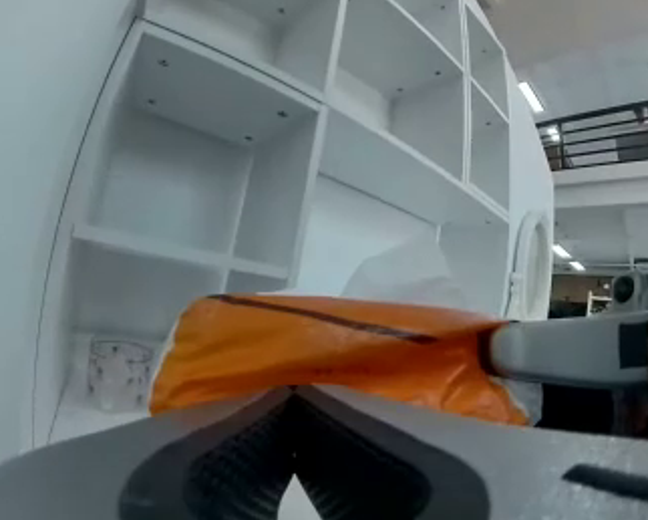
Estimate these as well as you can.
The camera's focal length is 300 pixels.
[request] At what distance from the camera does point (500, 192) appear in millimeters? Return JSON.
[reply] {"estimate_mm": 844}
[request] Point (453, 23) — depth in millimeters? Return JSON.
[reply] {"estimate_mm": 698}
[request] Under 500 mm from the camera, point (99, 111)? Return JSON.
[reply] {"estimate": true}
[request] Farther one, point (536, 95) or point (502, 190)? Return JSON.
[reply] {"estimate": "point (536, 95)"}
